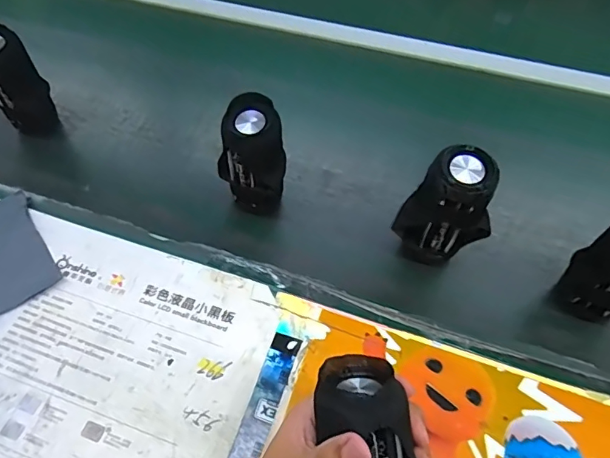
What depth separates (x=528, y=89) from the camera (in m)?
0.87

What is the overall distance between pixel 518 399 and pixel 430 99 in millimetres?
589

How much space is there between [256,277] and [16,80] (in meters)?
0.42

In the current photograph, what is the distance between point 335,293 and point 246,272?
0.344 feet

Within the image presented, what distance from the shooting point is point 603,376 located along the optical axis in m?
0.49

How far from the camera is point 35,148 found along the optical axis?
660mm

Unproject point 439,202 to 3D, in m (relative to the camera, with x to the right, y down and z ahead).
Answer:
(0.133, -0.026, 0.482)

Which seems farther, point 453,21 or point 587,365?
point 453,21

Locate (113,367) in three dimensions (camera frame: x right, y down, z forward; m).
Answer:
(-0.195, 0.141, 0.465)

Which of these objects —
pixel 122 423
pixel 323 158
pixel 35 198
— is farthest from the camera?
pixel 323 158

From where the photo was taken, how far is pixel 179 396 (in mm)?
453

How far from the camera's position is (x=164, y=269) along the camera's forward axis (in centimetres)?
53.5

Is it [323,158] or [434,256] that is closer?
[434,256]

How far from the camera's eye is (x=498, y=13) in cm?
119.8

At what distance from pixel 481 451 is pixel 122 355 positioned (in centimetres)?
35.7

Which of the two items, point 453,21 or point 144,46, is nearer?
point 144,46

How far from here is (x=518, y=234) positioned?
60.1 cm

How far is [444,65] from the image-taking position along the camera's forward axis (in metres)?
0.87

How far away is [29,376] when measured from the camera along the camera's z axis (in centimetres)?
45.4

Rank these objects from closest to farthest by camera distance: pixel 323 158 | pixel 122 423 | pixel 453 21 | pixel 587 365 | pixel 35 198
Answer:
1. pixel 122 423
2. pixel 587 365
3. pixel 35 198
4. pixel 323 158
5. pixel 453 21

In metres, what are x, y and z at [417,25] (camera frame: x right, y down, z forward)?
(0.288, -0.527, 1.240)

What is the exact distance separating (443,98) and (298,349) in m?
0.61

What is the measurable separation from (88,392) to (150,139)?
1.268 ft
